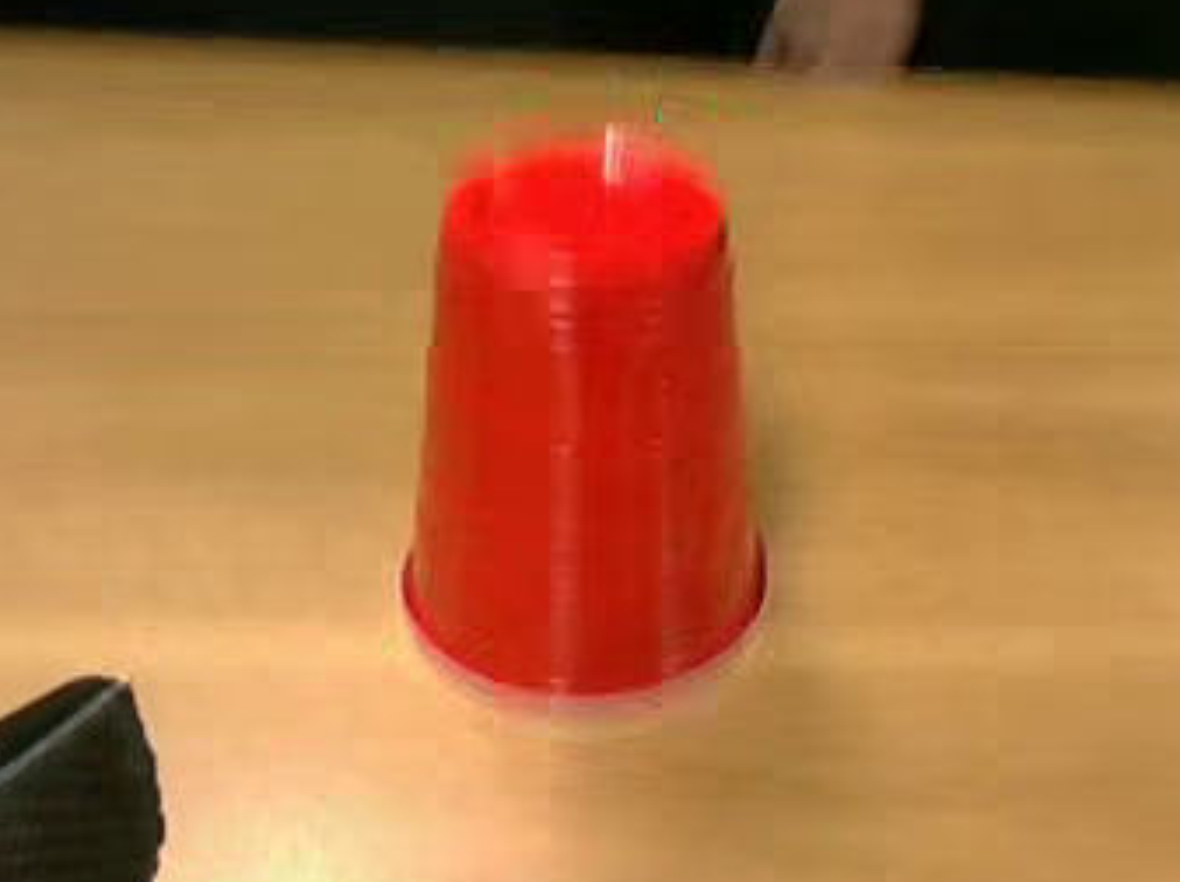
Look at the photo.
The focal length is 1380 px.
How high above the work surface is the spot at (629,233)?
About 4.4 inches
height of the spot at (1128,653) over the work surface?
About 0.0 inches
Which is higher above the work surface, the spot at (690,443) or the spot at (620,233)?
The spot at (620,233)
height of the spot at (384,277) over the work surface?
About 0.0 inches
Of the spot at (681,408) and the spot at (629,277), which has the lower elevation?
The spot at (681,408)
